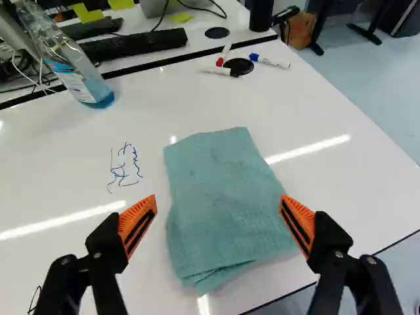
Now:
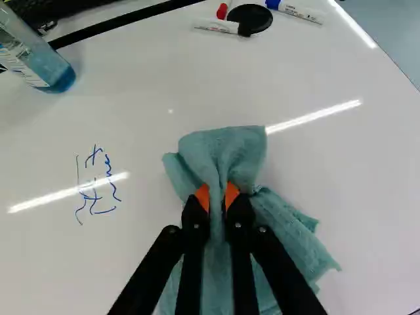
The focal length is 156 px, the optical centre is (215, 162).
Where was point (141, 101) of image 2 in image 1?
[161, 114]
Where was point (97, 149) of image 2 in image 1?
[127, 144]
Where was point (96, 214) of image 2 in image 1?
[123, 186]
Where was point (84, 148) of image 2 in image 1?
[117, 144]
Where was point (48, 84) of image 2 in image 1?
[95, 101]
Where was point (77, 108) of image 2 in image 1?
[114, 118]
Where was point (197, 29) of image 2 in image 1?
[201, 73]
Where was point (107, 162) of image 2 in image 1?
[134, 152]
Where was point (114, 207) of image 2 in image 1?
[137, 181]
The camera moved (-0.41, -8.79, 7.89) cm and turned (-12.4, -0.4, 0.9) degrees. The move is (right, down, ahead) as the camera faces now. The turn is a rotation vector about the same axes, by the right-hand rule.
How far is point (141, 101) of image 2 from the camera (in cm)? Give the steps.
Match in image 1: (161, 114)
Lens distortion: small
Without the rotation = (161, 114) rotated by (12.4, 0.4, -0.9) degrees = (156, 75)
Parallax in y = 75 - 101 = -26 px
Pixels from centre = 75 - 162 = -87 px
Depth = (focal length * move down - pixels from centre * move ahead) / parallax = (156 * (-8.79) - (-87) * 7.89) / (-26) = (-1371.24 - (-686.43)) / (-26) = -684.81 / (-26) = 26.3 cm
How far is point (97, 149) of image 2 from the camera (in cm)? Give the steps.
Match in image 1: (127, 144)
Lens distortion: small
Without the rotation = (127, 144) rotated by (12.4, 0.4, -0.9) degrees = (124, 110)
Parallax in y = 110 - 149 = -39 px
Pixels from centre = 110 - 162 = -52 px
Depth = (focal length * move down - pixels from centre * move ahead) / parallax = (156 * (-8.79) - (-52) * 7.89) / (-39) = (-1371.24 - (-410.28)) / (-39) = -960.96 / (-39) = 24.6 cm
